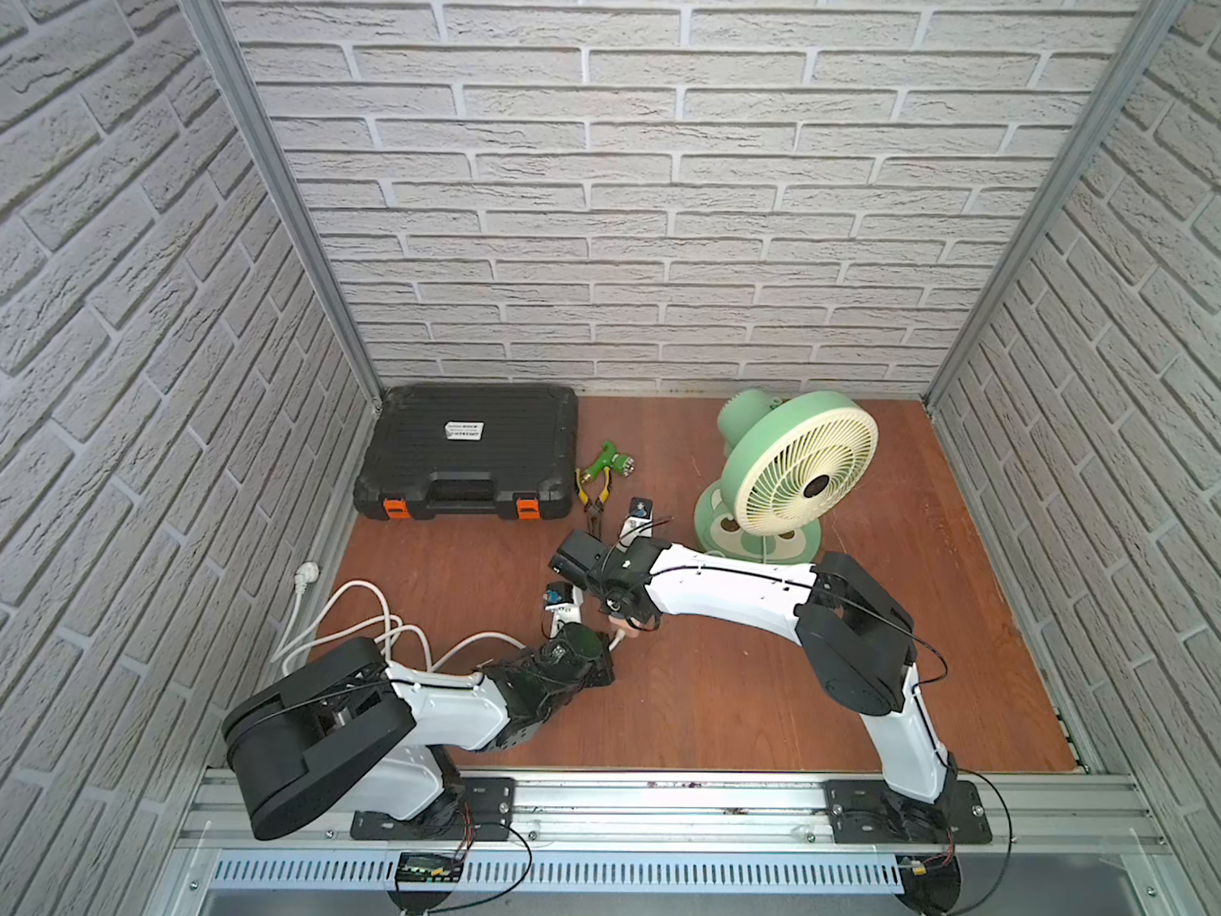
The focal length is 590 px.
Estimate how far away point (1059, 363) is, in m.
0.907
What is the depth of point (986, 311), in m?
1.062
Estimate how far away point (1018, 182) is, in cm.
91.5
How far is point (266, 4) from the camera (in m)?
0.742
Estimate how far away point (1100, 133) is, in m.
0.829
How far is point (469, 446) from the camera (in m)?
1.065
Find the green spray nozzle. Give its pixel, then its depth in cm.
(609, 456), 109.4 cm
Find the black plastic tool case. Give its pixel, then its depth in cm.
(446, 450), 105.8 cm
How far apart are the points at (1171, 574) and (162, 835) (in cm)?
127.3
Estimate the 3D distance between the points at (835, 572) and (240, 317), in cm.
85.5
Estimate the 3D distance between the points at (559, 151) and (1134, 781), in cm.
119.0
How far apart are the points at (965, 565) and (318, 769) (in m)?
0.975
